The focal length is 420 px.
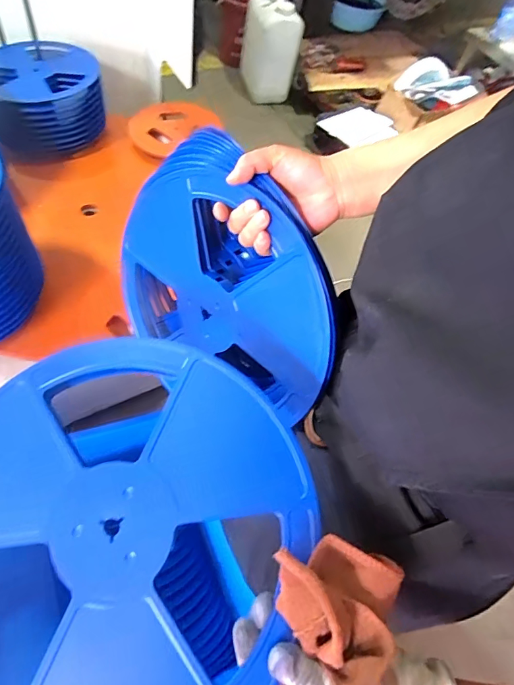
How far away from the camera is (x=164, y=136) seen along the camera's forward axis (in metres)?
1.181

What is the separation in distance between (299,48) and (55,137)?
174.8cm

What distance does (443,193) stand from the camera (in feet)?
0.905

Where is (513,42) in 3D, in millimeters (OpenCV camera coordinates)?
(1145, -1379, 2059)

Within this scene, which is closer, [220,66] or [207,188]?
[207,188]

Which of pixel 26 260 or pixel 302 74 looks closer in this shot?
pixel 26 260

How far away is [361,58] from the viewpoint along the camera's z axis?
7.632ft

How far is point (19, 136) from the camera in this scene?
100.1 centimetres

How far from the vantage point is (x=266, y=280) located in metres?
0.433

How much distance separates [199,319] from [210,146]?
0.195 meters

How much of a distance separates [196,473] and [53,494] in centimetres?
12.0

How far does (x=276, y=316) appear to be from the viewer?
1.477 feet

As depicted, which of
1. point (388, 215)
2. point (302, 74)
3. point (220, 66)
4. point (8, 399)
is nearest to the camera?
point (388, 215)

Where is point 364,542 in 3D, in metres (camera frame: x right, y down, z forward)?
(0.089, 0.171, 0.381)

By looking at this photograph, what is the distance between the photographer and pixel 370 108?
2.152 m

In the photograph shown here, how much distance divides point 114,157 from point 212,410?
3.558ft

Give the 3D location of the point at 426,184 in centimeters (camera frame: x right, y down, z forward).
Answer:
(10.9, -10.5, 29.2)

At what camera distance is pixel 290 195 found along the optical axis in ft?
1.364

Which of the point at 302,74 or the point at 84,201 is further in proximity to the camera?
the point at 302,74

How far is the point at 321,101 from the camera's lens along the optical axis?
222.4cm

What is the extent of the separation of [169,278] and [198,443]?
232 millimetres

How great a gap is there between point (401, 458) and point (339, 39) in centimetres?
276.4

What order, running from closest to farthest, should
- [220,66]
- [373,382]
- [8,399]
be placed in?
[373,382] → [8,399] → [220,66]
